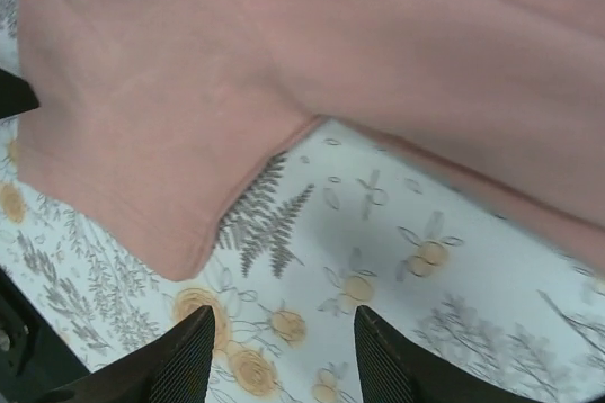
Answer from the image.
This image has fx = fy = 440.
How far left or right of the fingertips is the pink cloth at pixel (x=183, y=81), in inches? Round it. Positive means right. -2
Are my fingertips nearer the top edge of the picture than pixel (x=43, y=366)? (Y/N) Y.
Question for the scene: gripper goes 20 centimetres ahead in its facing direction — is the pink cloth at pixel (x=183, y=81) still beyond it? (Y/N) N.
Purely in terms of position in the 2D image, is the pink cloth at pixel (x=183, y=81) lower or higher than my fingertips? Higher.
